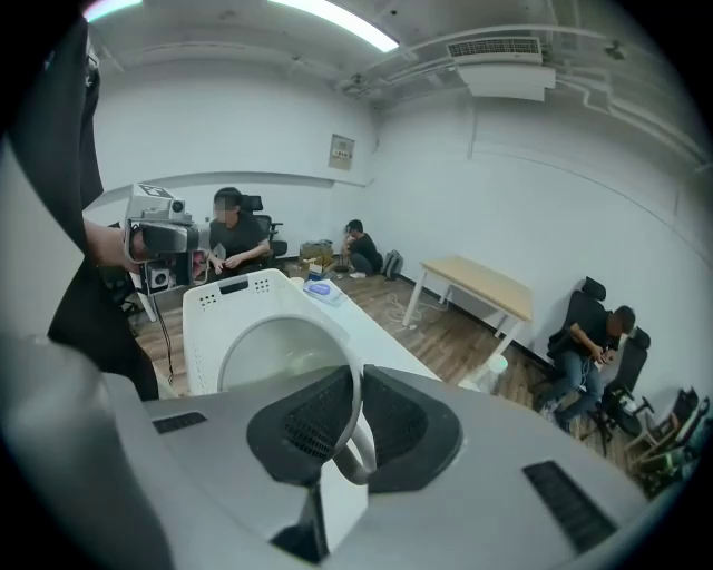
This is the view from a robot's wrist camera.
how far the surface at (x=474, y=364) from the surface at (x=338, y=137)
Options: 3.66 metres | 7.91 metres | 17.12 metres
3.66 metres
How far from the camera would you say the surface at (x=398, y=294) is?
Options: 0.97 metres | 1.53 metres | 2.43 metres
2.43 metres
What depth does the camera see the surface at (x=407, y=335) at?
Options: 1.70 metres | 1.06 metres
1.70 metres
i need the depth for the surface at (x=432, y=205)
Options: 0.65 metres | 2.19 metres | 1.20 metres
2.19 metres
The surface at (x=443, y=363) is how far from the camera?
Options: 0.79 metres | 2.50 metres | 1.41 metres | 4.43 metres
1.41 metres
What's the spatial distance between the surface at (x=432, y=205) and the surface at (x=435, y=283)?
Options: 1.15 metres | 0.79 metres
1.15 metres
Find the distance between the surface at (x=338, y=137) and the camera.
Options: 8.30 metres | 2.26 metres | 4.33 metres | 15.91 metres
2.26 metres
